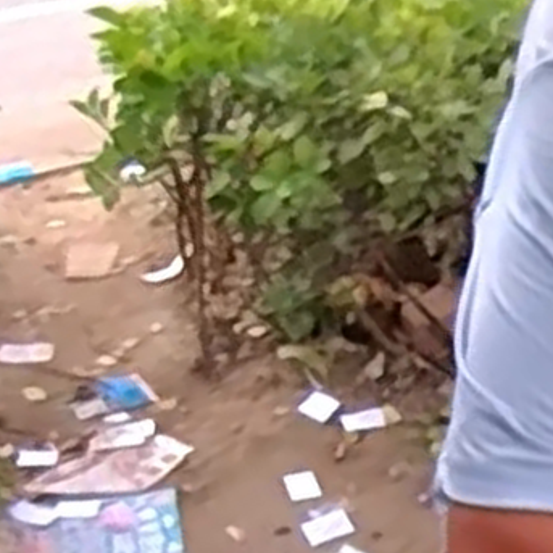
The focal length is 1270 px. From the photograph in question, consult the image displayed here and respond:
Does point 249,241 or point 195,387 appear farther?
point 249,241

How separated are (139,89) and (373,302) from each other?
0.49m

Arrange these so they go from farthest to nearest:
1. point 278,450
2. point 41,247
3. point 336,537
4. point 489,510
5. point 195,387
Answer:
1. point 41,247
2. point 195,387
3. point 278,450
4. point 336,537
5. point 489,510

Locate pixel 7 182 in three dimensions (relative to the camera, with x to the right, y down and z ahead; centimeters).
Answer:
(-58.3, -20.3, 273.7)

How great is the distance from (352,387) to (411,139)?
0.39m

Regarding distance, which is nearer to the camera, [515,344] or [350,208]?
[515,344]

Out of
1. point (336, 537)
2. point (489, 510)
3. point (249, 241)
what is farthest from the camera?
point (249, 241)

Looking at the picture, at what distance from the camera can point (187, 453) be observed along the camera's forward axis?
1.74m

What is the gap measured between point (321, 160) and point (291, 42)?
1.222 feet

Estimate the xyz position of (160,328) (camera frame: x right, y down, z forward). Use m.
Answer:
(-0.192, 0.085, 2.090)

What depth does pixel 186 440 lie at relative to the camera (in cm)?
181.6

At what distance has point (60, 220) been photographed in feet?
8.70

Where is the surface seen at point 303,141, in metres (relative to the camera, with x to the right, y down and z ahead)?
(0.036, -0.180, 1.700)

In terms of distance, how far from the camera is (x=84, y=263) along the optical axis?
7.993 feet

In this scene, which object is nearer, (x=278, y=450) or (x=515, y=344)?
(x=515, y=344)

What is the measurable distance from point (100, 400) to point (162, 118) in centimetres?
43.2

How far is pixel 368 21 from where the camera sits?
5.771ft

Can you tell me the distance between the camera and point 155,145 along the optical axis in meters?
1.87

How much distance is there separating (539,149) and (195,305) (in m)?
1.54

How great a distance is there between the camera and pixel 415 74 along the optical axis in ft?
5.68

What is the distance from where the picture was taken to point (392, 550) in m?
1.51

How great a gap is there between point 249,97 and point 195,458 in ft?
1.71

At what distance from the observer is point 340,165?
5.560 feet
